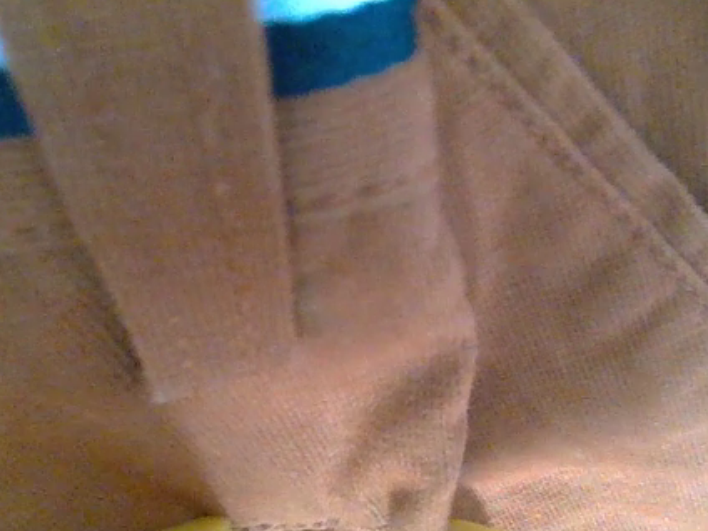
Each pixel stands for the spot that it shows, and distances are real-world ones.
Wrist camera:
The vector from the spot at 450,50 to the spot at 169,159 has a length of 3.3 centimetres.
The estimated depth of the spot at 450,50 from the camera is 7.4 centimetres.
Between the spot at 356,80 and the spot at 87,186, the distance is 2.8 centimetres.
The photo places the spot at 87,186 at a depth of 6.0 centimetres.
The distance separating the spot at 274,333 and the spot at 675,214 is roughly 5.8 centimetres.
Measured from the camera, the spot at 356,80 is 6.6 centimetres away.
